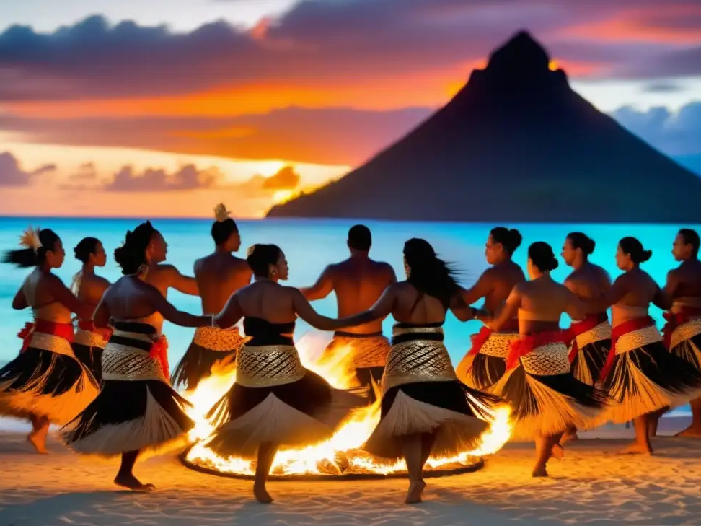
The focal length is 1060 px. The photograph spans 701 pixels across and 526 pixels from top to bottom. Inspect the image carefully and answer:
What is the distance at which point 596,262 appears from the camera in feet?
218

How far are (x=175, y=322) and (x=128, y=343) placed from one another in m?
0.39

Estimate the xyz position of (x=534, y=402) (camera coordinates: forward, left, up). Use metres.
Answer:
(7.23, -1.26, -0.95)

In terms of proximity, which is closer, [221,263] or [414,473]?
[414,473]

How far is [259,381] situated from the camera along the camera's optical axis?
6534 mm

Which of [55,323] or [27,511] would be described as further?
[55,323]

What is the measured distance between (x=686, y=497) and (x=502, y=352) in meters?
1.92

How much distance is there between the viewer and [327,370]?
768 centimetres

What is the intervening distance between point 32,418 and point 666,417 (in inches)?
284

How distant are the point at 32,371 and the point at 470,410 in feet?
11.9

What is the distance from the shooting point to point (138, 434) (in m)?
6.51

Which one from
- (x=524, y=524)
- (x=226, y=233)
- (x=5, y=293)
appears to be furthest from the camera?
(x=5, y=293)

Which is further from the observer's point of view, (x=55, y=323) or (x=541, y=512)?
(x=55, y=323)

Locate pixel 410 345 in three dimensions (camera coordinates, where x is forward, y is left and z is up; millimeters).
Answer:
(6607, -376, -514)

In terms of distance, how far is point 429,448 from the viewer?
663 centimetres

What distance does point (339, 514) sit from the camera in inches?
250

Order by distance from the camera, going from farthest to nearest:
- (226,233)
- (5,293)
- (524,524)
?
(5,293), (226,233), (524,524)

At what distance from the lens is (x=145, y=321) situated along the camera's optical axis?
6885 millimetres

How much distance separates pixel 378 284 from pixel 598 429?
13.3 ft

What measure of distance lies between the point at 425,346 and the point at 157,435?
1.75 m

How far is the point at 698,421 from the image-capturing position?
31.1 ft

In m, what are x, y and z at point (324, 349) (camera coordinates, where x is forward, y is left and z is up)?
(7.93, 0.20, -0.65)

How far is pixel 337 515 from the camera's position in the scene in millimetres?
6308
